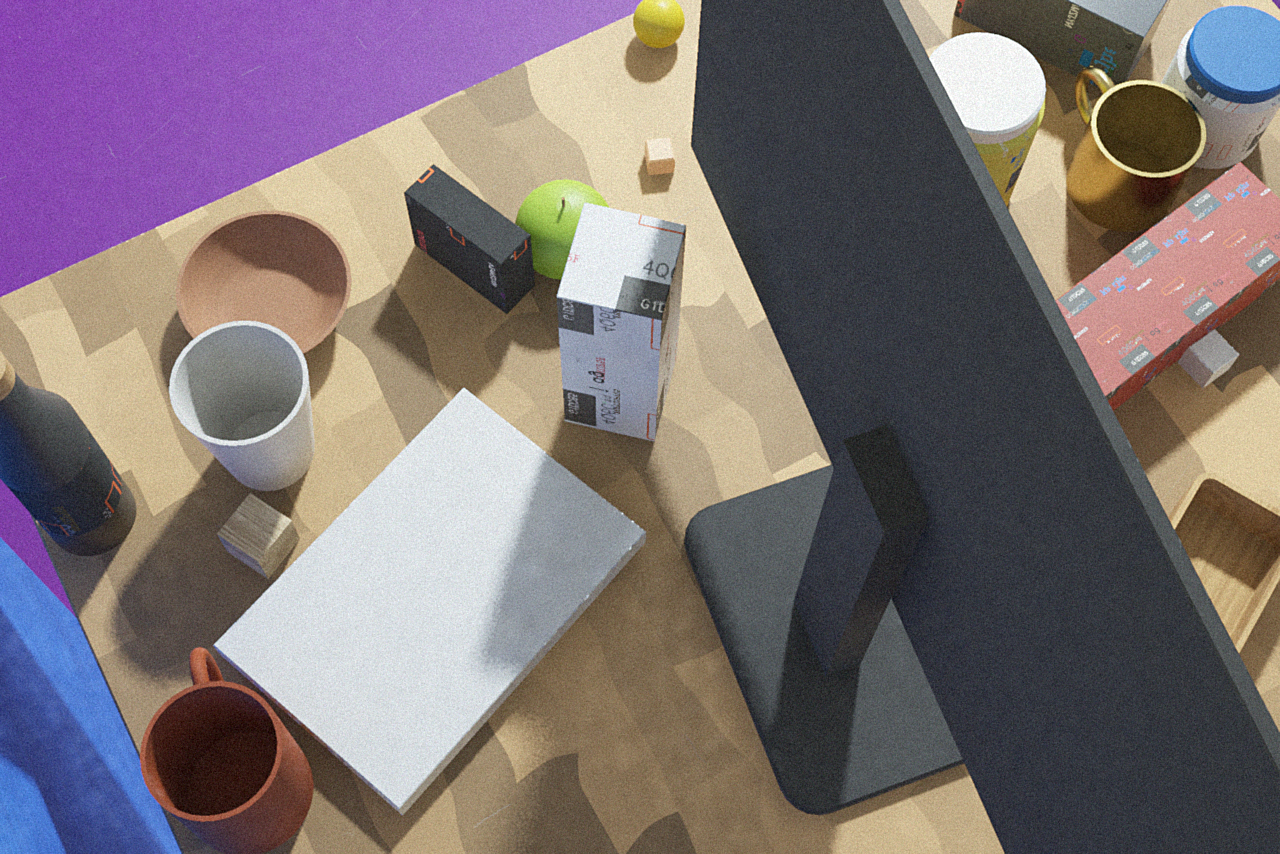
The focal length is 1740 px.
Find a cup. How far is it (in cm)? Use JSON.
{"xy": [247, 402], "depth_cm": 119.7}
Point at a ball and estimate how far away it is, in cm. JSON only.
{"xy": [658, 22], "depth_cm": 131.2}
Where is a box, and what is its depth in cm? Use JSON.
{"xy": [431, 598], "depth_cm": 114.2}
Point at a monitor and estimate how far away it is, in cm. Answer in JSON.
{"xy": [947, 481], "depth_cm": 85.0}
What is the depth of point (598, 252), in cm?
106.1
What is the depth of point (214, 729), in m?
1.098
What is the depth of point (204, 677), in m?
1.041
